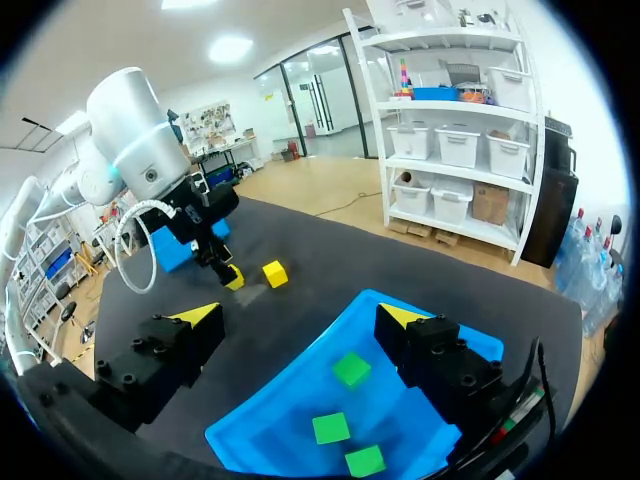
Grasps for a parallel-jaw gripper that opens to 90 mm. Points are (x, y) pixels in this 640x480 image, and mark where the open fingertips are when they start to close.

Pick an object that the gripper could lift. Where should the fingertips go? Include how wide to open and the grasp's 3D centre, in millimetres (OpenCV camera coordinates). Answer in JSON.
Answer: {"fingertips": [[263, 283], [289, 270]], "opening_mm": 52, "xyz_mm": [-53, 78, 366]}

